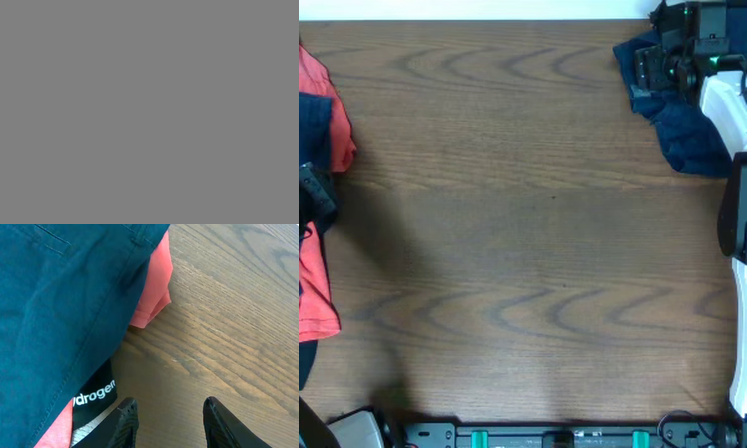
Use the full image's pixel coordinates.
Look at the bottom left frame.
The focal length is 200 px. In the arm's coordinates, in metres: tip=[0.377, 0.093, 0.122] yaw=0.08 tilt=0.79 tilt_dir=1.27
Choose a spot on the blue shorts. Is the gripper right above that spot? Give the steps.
Blue shorts: pixel (40, 317)
Spot straight below the gripper: (127, 398)
Offset right in the image: about -0.080 m
Offset up in the image: about 0.065 m
Image right, in the arm's axes = (cos(yaw), sin(yaw)) = (cos(0.08), sin(0.08)) = (0.997, 0.080)
Image up, in the arm's axes = (-sin(yaw), cos(yaw)) = (-0.080, 0.997)
Move = offset right * image right + offset up * image up = -0.080 * (0.997, 0.080) + 0.065 * (-0.080, 0.997) = (-0.085, 0.058) m
Target = tip + move = (0.377, 0.093) + (-0.085, 0.058) = (0.292, 0.151) m
Distance to move = sqrt((-0.085)^2 + 0.058^2) = 0.103 m
Lined up (within 0.02 m)? 0.103 >= 0.02, so no
